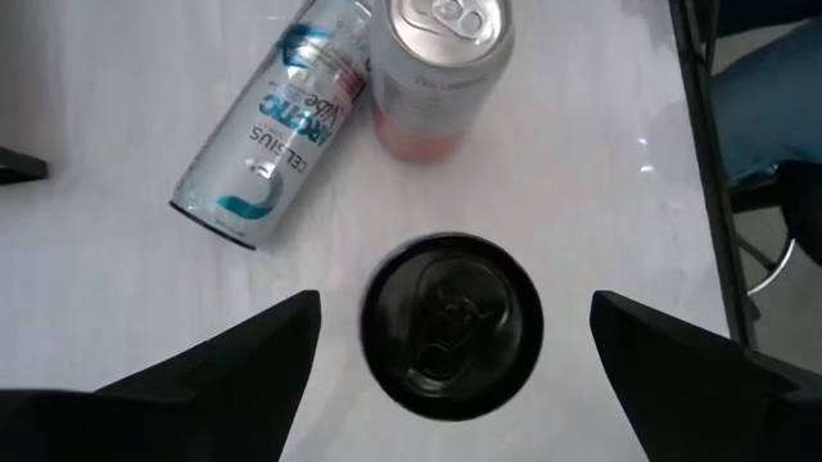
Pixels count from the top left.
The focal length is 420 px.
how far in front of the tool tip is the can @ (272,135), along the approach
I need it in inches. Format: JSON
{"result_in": 5.1}
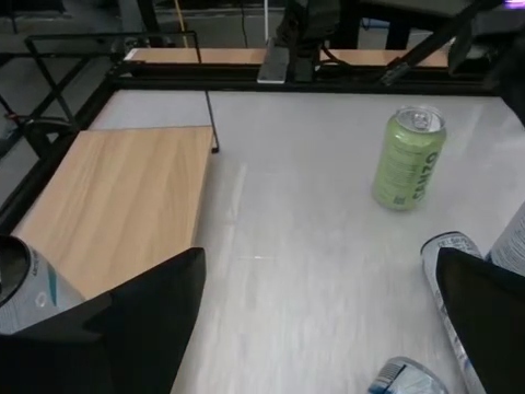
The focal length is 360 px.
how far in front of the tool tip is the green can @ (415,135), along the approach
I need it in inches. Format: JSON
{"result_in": 10.9}
